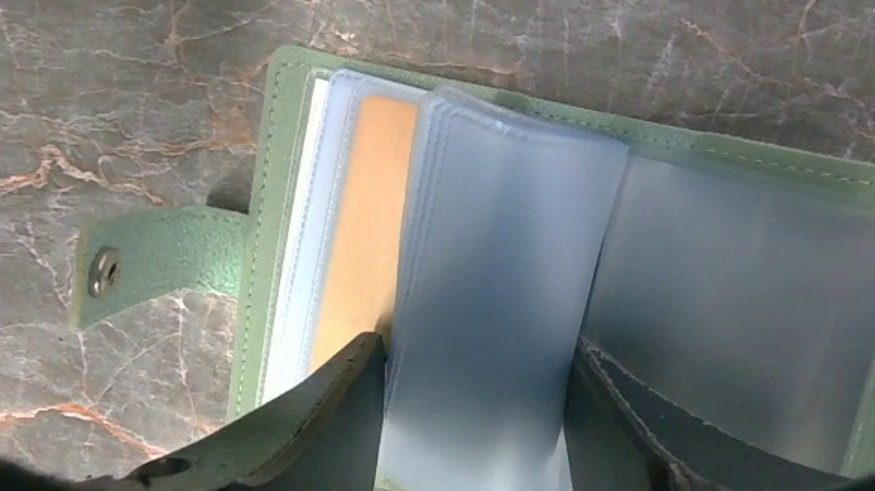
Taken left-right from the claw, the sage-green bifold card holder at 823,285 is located 6.9 cm right.
